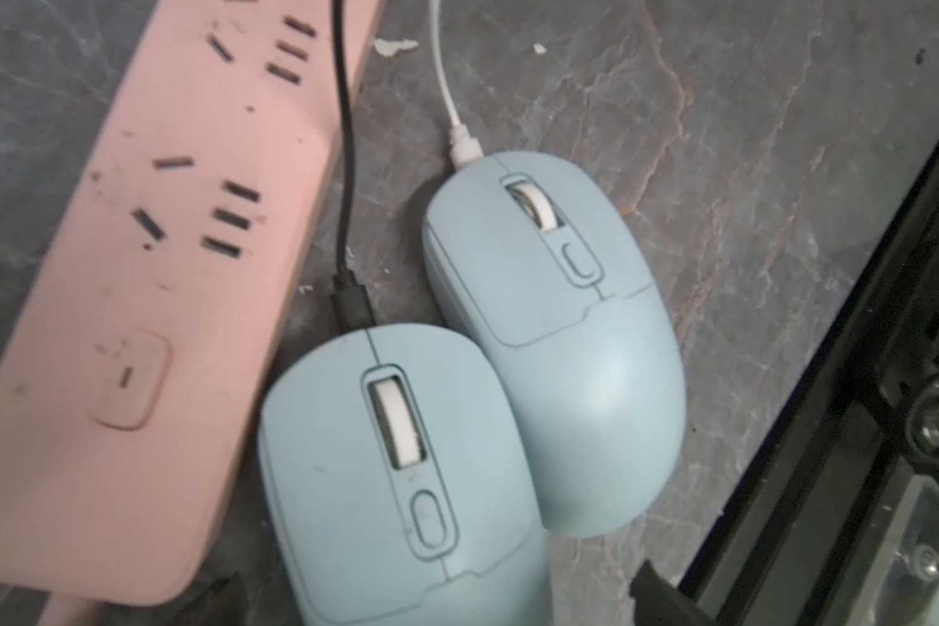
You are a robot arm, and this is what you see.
Of the two objects the smaller wireless mouse at (x=391, y=451) and the black plug, which is at the smaller distance from the gripper's fingertips?
smaller wireless mouse
which way from the gripper is the pink power strip in the image, left or right?
left
Straight-line distance from the fingertips of the gripper to the light blue wireless mouse at (x=538, y=271): greater than 200 mm? (Y/N)
N
Image-space vertical direction needed to move the black plug onto the pink power strip: up or down?
down
